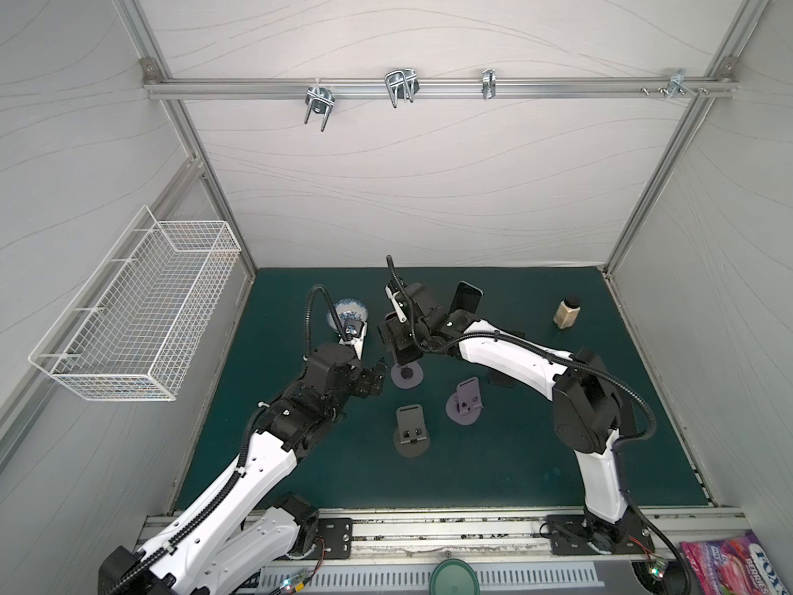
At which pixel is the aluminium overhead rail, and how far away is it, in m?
(425, 87), 0.802 m
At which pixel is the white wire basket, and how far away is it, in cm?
(133, 330), 69.4 cm
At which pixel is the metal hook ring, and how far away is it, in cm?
(488, 89), 79.8 cm
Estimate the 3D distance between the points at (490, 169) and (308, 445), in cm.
78.9
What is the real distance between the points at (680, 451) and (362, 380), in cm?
76.4
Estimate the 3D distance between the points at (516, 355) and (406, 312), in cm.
21.8
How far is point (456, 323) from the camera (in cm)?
67.3
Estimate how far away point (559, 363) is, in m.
0.543
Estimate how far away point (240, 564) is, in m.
0.521
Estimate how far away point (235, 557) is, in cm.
52.3
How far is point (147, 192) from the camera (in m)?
0.787
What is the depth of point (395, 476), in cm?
86.2
